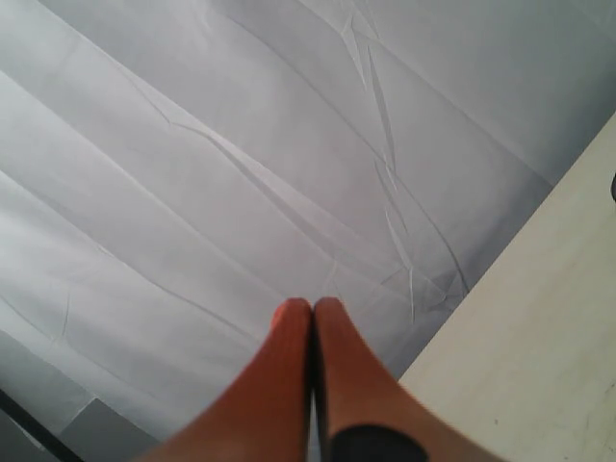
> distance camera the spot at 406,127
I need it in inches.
29.7 inches.
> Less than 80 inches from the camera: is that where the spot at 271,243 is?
Yes.
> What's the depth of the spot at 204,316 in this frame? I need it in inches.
30.5 inches.
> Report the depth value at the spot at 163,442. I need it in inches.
31.3 inches.
